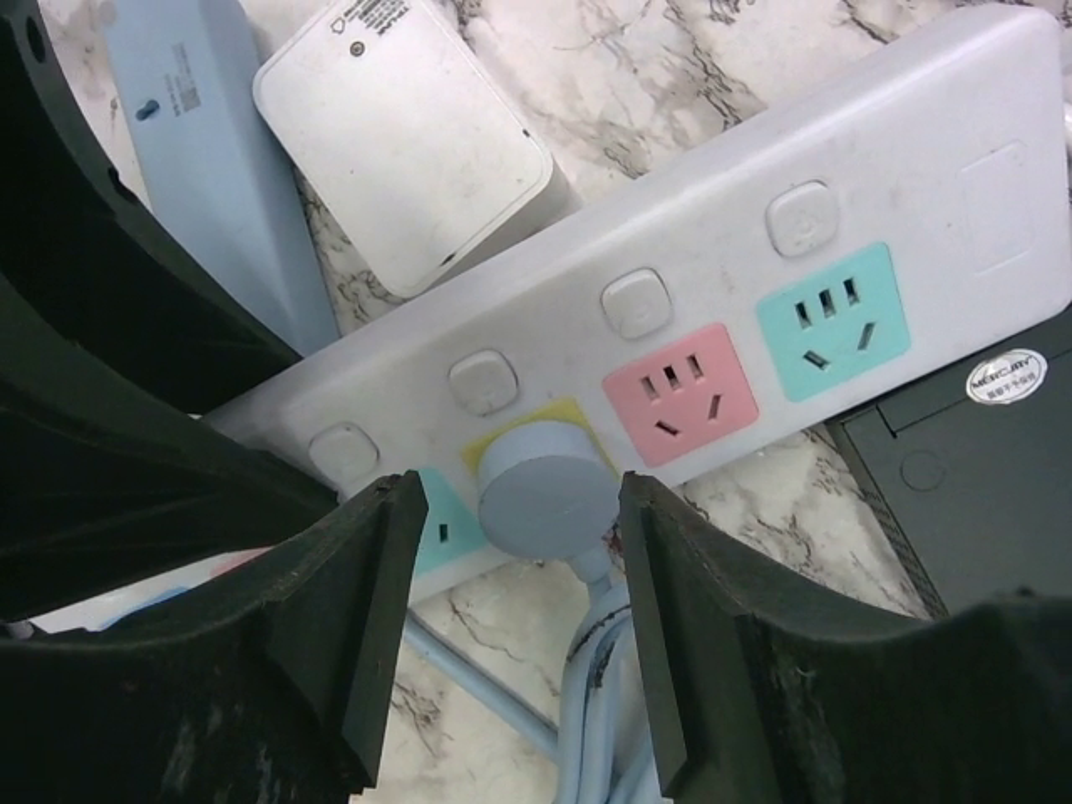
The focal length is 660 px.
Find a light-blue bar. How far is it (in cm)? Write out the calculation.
Position in the image: (220, 186)
Edge pixels: (149, 195), (286, 155)
Size in pixels = √((286 - 149)² + (195 - 155)²) = 143 px
True size ≈ 4.7 cm
Distance = focal length · true size / size in pixels = 660 · 4.7 / 143 = 21.7 cm
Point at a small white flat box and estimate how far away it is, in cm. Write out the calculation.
Position in the image: (404, 141)
Edge pixels: (322, 201), (491, 78)
Size in pixels = √((491 - 322)² + (201 - 78)²) = 209 px
True size ≈ 6.9 cm
Distance = focal length · true size / size in pixels = 660 · 6.9 / 209 = 21.8 cm
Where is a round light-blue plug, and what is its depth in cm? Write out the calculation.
Position in the image: (540, 493)
Edge pixels: (548, 421), (548, 558)
Size in pixels = 558 - 421 = 137 px
True size ≈ 3.7 cm
Distance = focal length · true size / size in pixels = 660 · 3.7 / 137 = 17.8 cm
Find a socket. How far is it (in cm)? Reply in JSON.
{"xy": [721, 277], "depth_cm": 15.5}
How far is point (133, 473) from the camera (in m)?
0.135
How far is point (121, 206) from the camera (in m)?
0.150
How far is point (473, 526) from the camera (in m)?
0.187
